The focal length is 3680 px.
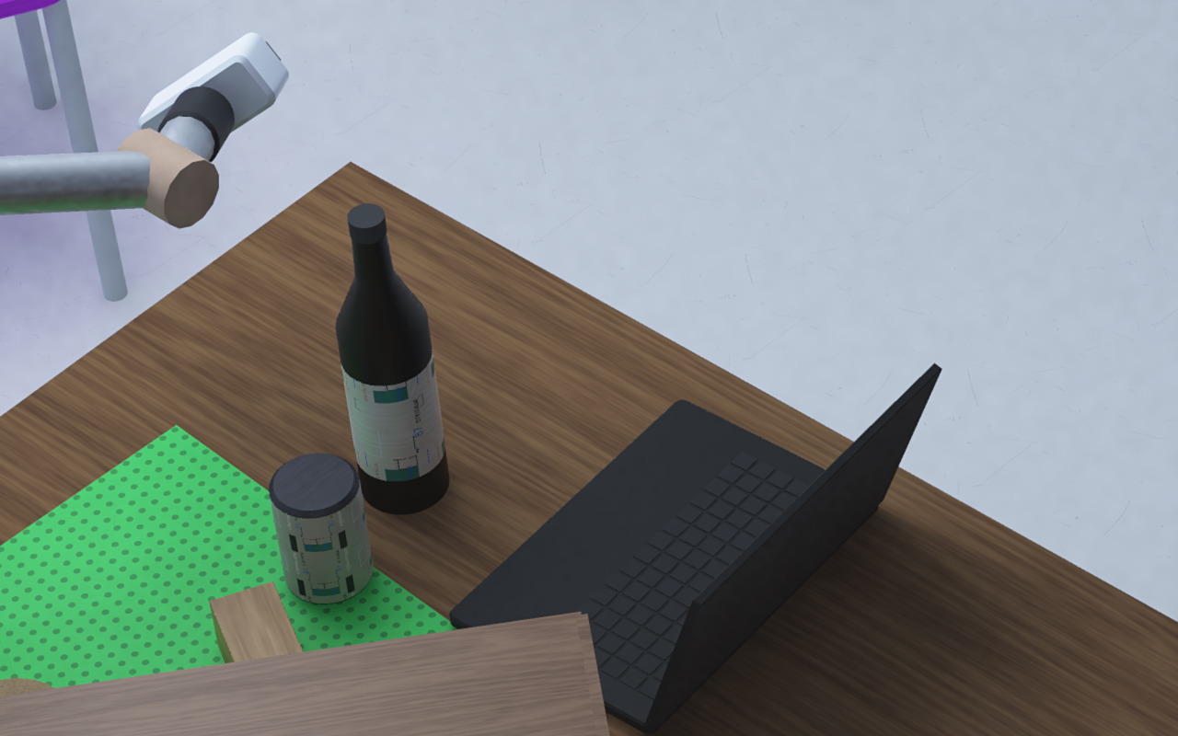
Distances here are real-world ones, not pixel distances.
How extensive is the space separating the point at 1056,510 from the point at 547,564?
1.018m

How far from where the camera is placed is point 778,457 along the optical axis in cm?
310.2

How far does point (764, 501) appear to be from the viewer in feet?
10.056

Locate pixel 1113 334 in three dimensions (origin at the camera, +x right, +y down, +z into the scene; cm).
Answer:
(58.3, -3.7, 409.0)

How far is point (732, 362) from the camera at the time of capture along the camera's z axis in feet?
13.455

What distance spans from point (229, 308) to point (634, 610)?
54.6 cm

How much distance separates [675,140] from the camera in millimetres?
4390

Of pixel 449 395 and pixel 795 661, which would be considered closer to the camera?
pixel 795 661

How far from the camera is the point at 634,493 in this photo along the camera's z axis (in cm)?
308.3

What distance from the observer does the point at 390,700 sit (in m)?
2.653

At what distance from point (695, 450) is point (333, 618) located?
0.343 m

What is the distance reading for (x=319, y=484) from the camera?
117.21 inches

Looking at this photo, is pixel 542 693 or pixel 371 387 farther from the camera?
pixel 371 387

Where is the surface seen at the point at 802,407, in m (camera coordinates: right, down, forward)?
(0.235, 0.043, 4.040)

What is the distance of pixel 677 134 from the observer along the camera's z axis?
14.426 feet

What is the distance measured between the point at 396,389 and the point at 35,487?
36.3cm

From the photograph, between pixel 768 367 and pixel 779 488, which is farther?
pixel 768 367
